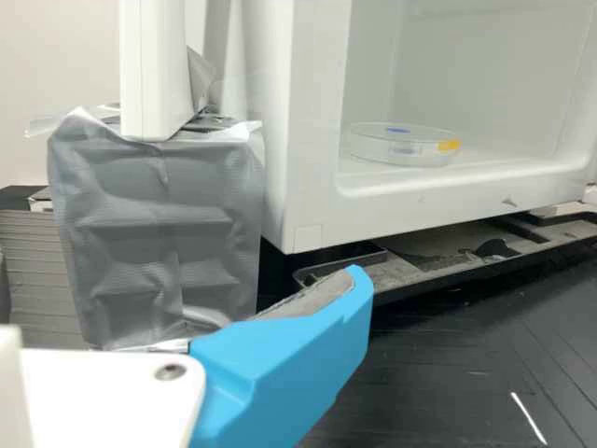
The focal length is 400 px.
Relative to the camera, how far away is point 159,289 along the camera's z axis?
0.20m

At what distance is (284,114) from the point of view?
0.700ft

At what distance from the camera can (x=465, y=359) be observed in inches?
8.61

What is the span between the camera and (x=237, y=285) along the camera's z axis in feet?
0.69

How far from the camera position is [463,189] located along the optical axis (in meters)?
0.29

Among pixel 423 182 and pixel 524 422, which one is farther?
pixel 423 182

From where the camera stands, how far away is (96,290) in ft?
0.65

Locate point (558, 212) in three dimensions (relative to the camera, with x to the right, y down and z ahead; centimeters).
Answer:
(22.1, -1.0, 35.5)

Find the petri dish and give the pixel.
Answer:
(402, 147)

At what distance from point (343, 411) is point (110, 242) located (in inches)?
5.18

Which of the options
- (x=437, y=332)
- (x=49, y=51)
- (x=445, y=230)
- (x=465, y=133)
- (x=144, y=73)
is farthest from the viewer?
(x=49, y=51)

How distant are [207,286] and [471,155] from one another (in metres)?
0.28

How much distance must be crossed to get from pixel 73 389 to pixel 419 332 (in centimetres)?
20.7

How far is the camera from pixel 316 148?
0.729 ft

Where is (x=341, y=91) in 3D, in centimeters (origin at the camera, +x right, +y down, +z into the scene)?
(2.1, -7.0, 21.7)

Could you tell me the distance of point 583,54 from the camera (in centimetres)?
35.4

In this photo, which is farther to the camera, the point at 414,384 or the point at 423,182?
the point at 423,182

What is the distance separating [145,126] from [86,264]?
0.07 meters
